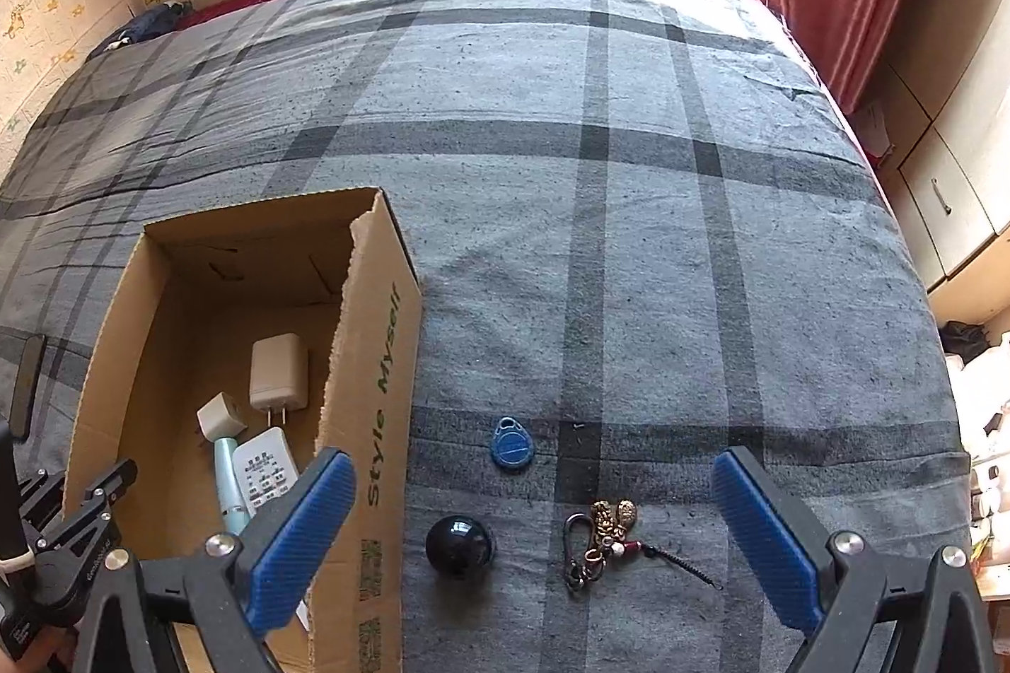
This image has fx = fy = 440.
Query: If this photo were rotated 90 degrees counterclockwise, would the white remote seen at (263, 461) end up above or below the dark ball?
Result: below
Query: In a selfie-style mirrored version of this photo, is the white remote on the left side?
Result: no
